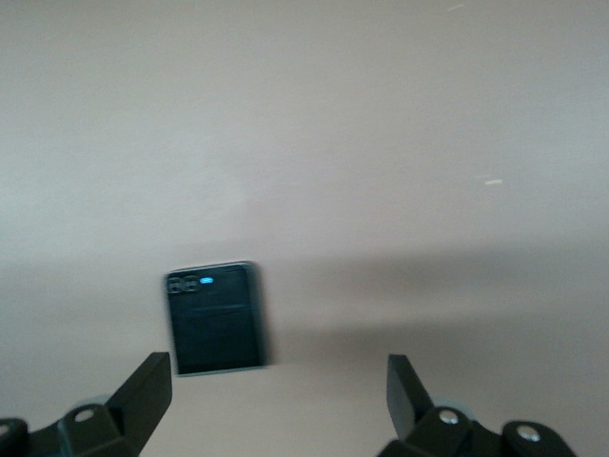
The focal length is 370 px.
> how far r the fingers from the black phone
It's 145 mm.
